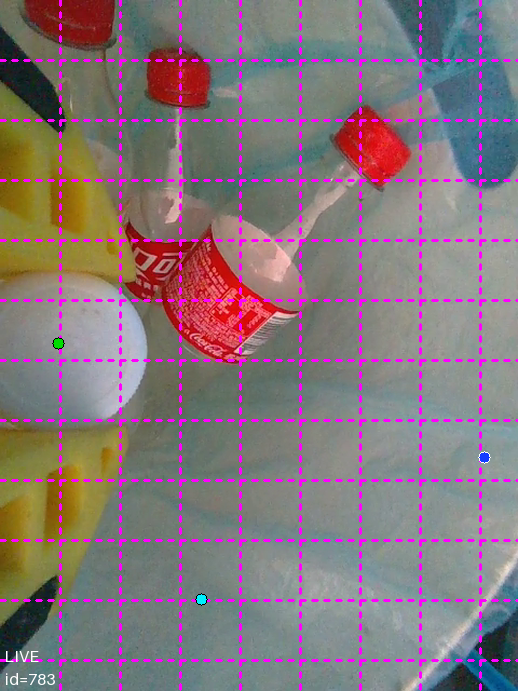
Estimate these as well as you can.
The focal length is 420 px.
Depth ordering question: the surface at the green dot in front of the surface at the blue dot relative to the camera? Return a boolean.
True
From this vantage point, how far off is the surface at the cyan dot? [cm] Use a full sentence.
From the viewpoint of this photo, the surface at the cyan dot is 15.7 cm away.
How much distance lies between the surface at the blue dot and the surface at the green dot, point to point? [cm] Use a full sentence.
Between the surface at the blue dot and the surface at the green dot, the distance is 14.4 cm.
